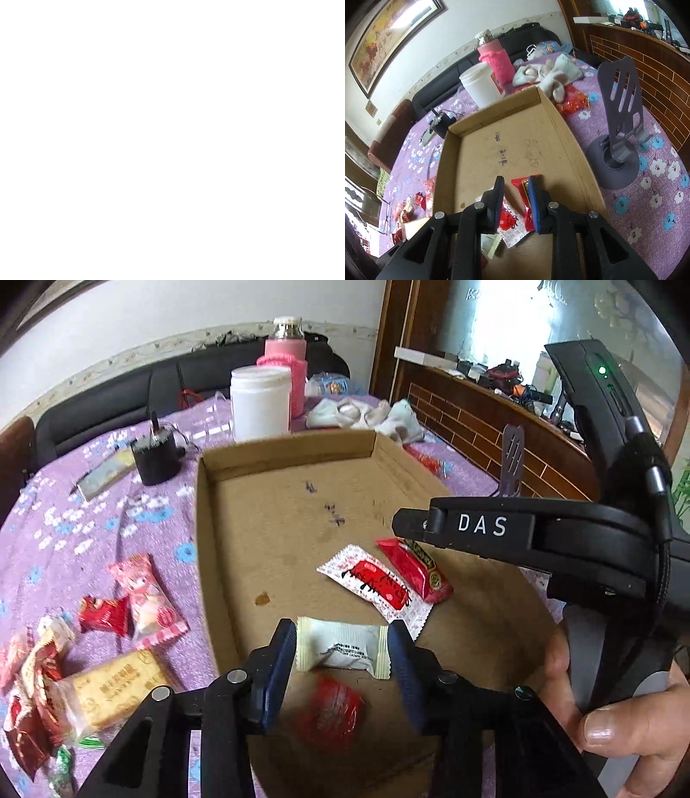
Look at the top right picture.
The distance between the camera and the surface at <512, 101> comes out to 23.7 cm.
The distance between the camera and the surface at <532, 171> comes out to 17.1 cm.
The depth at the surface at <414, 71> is 113.6 cm.
